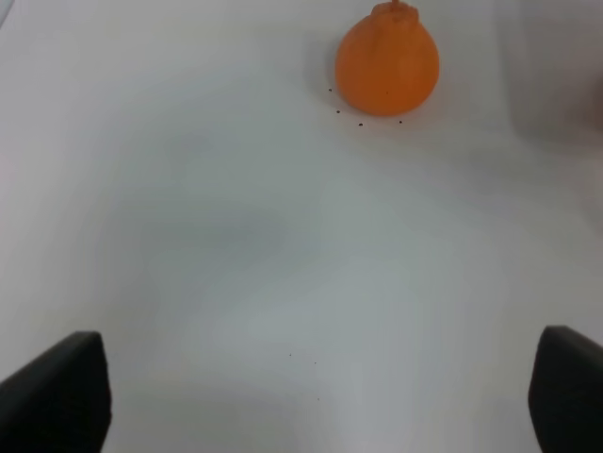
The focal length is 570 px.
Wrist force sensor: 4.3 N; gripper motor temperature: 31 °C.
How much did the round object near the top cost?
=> Can't tell from the photo.
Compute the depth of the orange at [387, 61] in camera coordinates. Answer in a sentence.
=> The depth is 16 inches.
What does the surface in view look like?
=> Pale, smooth, with a few dark specks.
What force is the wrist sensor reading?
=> The wrist force sensor reads 4.3 N.
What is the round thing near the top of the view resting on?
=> A pale, smooth surface.
